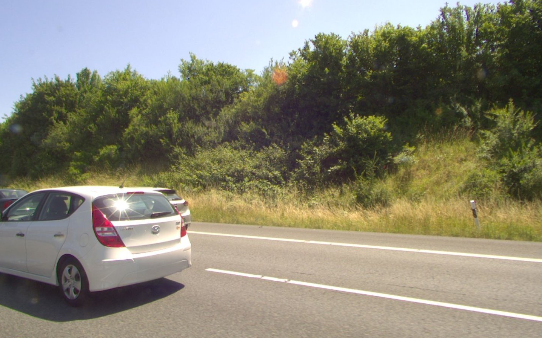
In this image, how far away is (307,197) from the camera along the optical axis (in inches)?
719

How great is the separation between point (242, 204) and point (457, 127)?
39.5ft

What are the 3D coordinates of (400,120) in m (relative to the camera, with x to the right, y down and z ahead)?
(7.39, -2.69, 21.98)

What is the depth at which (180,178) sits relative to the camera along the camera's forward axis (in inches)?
933

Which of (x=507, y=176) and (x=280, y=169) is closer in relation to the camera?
(x=507, y=176)

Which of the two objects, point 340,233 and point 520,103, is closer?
point 340,233

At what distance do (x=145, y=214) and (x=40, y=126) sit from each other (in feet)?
124

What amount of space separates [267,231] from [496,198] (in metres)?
8.27

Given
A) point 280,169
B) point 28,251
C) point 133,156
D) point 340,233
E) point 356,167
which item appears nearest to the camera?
point 28,251

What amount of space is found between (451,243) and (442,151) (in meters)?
10.2

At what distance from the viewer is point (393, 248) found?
8.96 m

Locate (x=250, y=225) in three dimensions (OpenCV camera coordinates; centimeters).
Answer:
(-80, 212, 1445)

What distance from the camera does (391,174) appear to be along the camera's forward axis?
1868 centimetres

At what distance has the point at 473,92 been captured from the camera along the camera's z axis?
22193mm

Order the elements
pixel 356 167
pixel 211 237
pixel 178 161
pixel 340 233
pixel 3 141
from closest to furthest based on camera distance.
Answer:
pixel 211 237 < pixel 340 233 < pixel 356 167 < pixel 178 161 < pixel 3 141

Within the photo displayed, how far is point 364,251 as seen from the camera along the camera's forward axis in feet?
27.8

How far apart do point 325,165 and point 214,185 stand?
6.46 meters

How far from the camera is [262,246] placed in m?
9.26

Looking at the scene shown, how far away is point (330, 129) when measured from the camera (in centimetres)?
2410

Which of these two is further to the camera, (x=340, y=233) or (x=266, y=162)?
(x=266, y=162)

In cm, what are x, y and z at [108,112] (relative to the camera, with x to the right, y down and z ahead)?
(-1550, -524, 3457)

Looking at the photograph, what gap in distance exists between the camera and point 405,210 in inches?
515

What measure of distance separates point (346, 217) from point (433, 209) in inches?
116
